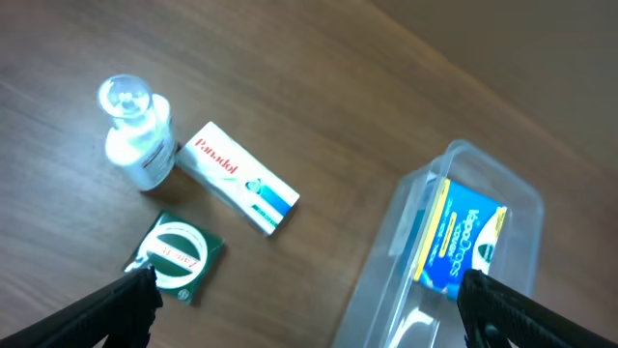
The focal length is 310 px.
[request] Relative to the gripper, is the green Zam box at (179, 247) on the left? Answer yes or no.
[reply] Yes.
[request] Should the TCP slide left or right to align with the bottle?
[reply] left
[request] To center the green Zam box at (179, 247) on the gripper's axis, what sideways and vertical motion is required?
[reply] 115 millimeters left / 106 millimeters down.
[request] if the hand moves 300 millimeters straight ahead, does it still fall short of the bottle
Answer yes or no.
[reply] No.
